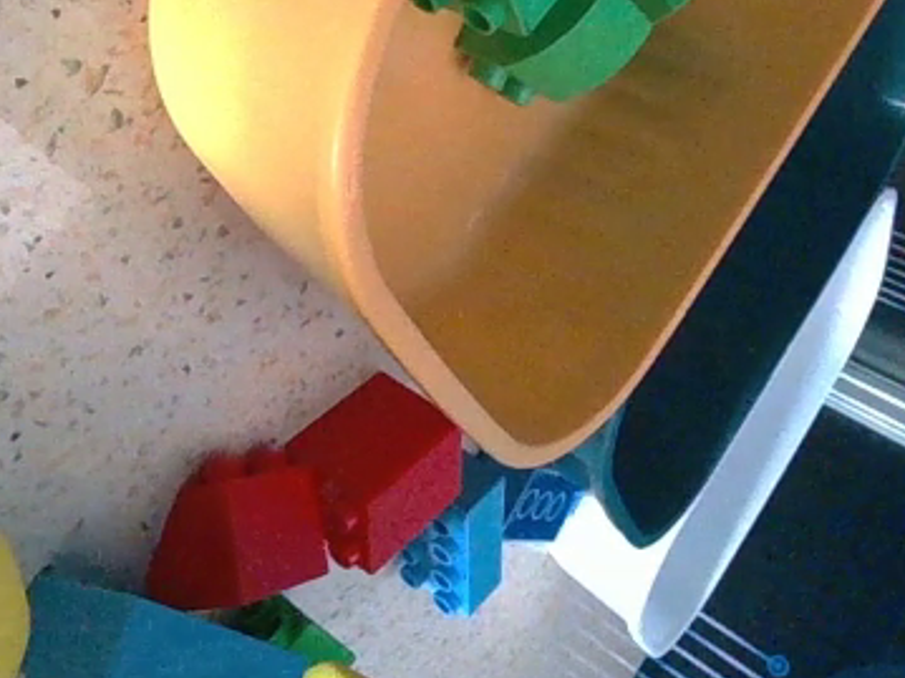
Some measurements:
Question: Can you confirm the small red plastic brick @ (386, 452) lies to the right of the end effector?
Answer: no

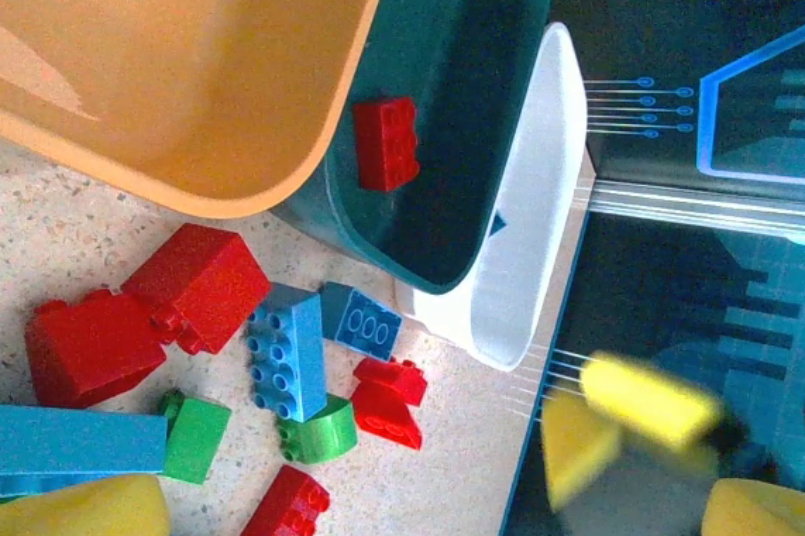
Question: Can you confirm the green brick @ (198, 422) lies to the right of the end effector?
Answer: no

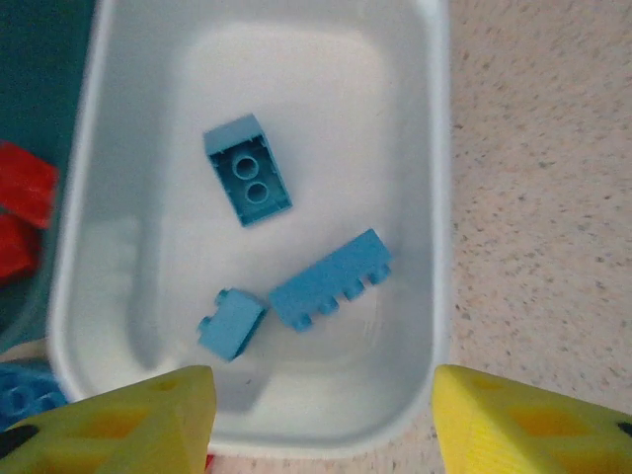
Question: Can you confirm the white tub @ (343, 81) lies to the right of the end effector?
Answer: yes

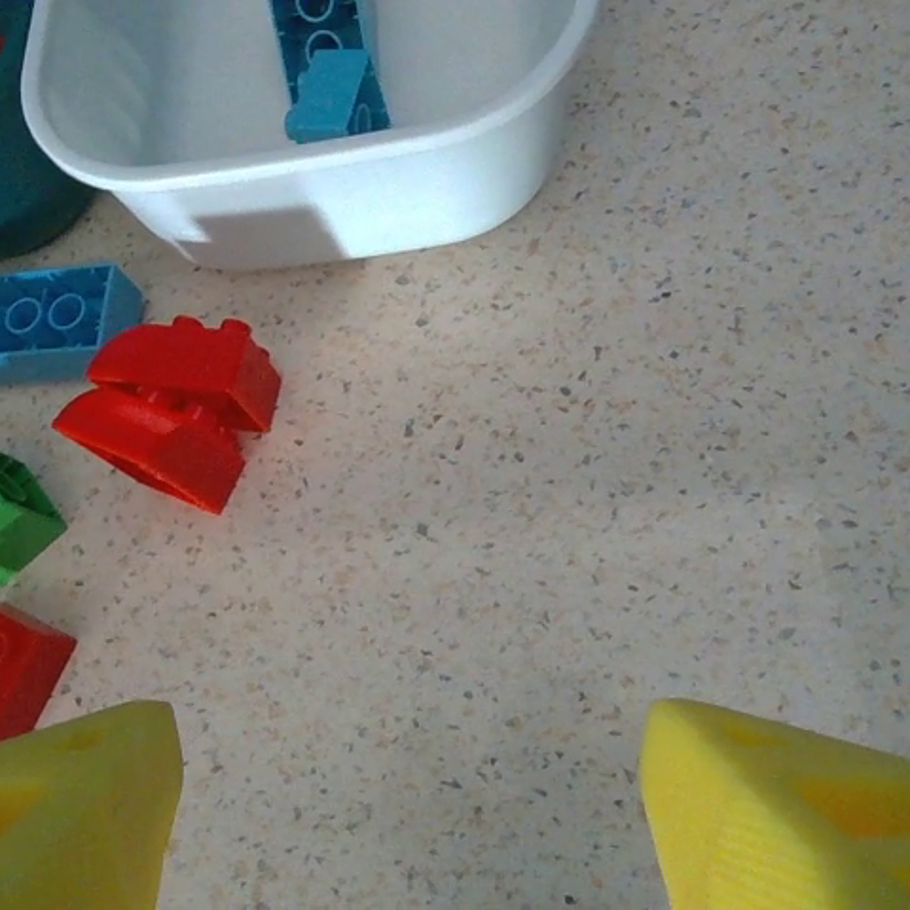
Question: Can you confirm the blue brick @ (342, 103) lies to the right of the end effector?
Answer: no

